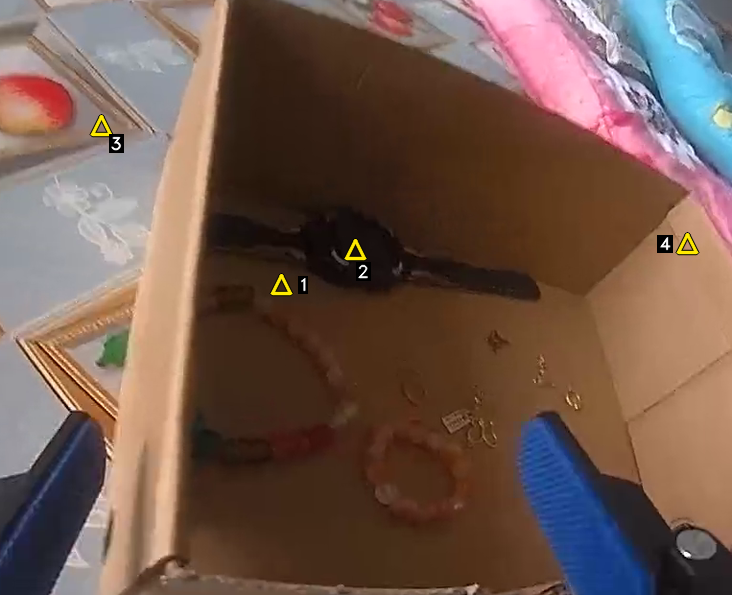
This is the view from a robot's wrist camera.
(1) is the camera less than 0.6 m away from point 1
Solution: yes
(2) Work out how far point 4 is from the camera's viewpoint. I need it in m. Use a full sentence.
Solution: In camera coordinates, point 4 has a depth of 0.334 m.
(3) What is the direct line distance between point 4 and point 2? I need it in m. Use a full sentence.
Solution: Taking depth into account, point 4 and point 2 are 0.212 m apart.
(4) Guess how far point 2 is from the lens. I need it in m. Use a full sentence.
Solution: From the viewpoint of this photo, point 2 is 0.305 m away.
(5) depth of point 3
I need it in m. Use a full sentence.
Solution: The distance from the camera to point 3 is 0.293 m.
